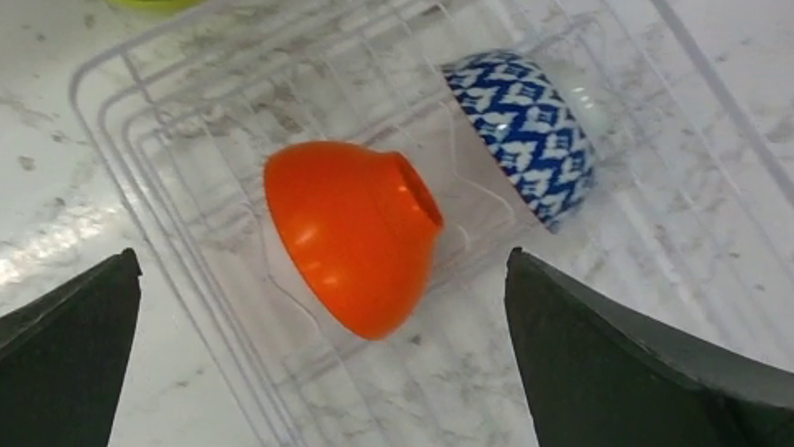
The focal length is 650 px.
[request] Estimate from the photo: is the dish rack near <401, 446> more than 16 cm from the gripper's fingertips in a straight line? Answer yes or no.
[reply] yes
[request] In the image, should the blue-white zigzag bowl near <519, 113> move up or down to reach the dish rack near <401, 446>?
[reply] down
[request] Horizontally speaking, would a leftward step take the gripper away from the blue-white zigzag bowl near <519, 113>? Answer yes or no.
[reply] yes
